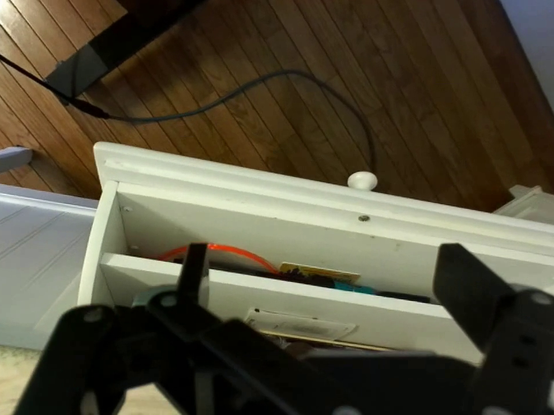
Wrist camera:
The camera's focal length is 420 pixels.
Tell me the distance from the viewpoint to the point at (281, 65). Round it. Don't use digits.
One hundred nineteen centimetres
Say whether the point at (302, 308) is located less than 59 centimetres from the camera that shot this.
Yes
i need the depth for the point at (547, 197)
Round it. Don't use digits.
One hundred fourteen centimetres
